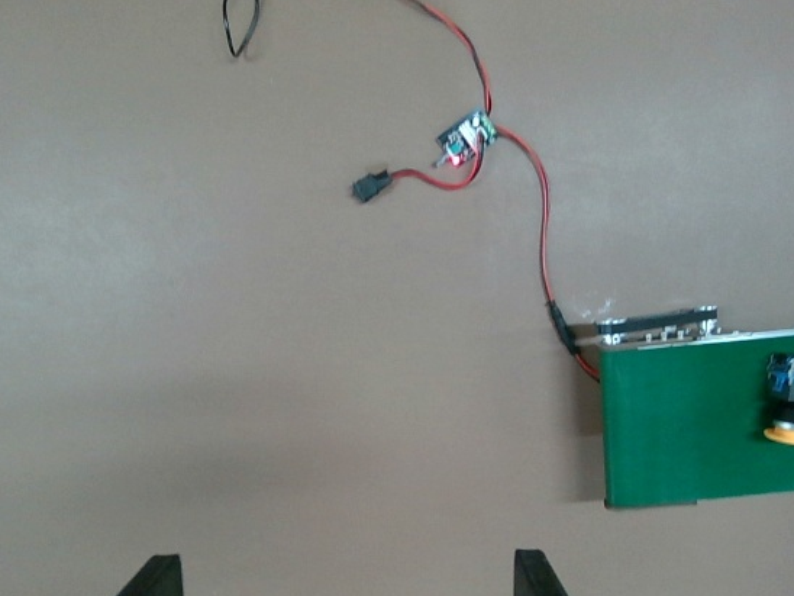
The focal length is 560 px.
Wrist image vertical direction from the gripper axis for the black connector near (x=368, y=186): up
